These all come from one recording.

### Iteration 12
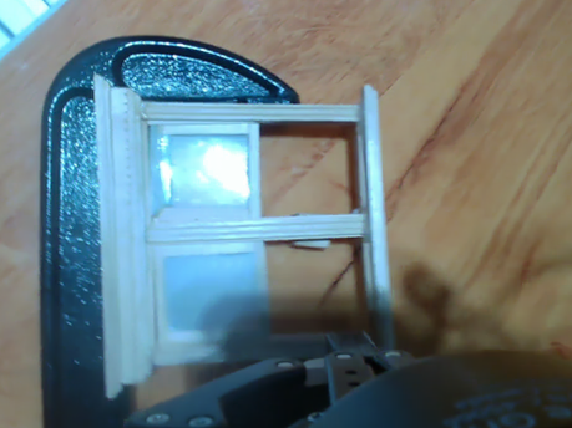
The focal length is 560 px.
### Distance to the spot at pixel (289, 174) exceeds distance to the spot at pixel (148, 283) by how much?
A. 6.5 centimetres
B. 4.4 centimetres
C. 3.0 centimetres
B. 4.4 centimetres

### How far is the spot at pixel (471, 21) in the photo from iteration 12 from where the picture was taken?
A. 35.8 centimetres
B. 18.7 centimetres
A. 35.8 centimetres


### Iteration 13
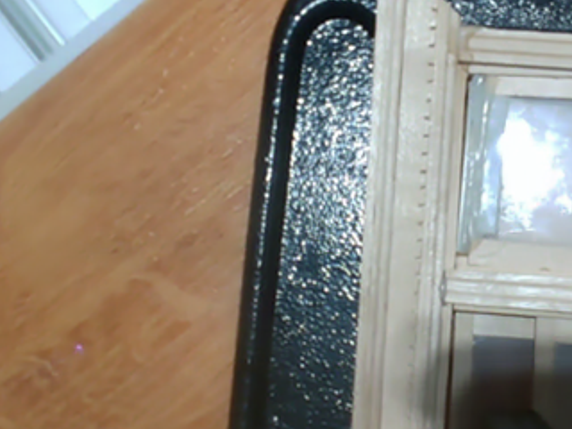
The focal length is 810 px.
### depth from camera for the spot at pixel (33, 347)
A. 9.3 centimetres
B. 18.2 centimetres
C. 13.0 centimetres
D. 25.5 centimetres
D. 25.5 centimetres

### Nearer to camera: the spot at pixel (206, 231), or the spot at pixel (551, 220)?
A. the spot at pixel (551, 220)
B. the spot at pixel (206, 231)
A. the spot at pixel (551, 220)

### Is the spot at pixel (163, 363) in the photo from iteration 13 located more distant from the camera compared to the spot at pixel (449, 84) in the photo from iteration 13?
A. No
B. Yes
B. Yes

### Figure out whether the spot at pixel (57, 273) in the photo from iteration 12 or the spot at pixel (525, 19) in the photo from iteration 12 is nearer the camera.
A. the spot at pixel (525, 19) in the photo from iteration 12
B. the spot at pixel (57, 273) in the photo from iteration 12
B. the spot at pixel (57, 273) in the photo from iteration 12


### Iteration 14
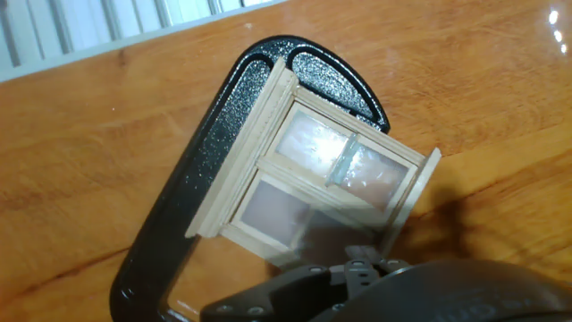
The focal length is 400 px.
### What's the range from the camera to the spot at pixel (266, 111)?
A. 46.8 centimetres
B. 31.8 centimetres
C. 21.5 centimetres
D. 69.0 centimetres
B. 31.8 centimetres

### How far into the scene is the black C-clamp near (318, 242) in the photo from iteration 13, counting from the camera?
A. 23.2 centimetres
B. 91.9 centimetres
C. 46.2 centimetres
A. 23.2 centimetres

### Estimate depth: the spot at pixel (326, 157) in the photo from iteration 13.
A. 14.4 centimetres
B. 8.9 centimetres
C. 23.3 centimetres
C. 23.3 centimetres

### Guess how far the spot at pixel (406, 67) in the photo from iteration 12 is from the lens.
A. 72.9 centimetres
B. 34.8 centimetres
B. 34.8 centimetres

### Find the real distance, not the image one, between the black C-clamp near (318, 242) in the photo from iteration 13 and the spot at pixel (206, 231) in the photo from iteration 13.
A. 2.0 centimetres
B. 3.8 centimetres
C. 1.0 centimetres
B. 3.8 centimetres

